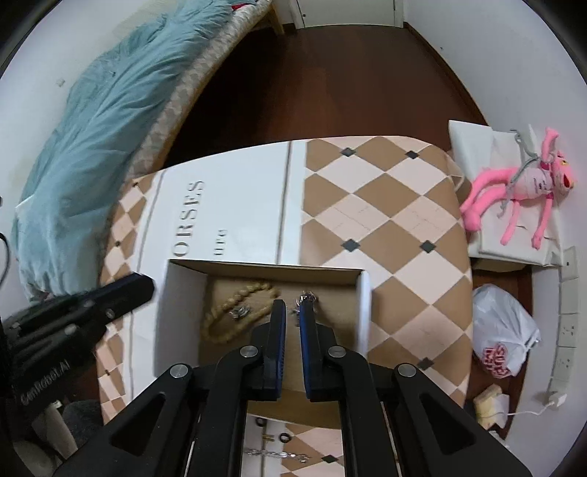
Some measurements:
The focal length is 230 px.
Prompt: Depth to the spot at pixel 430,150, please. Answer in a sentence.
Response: I'd say 0.233 m.

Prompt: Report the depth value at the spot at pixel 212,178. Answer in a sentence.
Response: That's 0.298 m.

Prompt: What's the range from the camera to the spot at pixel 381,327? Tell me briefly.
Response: Depth: 0.197 m.

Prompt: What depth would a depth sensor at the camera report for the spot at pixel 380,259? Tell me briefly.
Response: Approximately 0.215 m.

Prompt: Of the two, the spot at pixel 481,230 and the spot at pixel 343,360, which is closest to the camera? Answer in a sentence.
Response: That's the spot at pixel 343,360.

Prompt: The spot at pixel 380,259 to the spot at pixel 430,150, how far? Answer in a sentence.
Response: I'd say 0.167 m.

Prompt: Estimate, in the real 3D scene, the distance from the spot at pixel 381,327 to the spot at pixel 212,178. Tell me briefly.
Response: approx 0.285 m

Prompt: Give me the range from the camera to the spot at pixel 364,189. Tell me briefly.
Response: About 0.239 m.

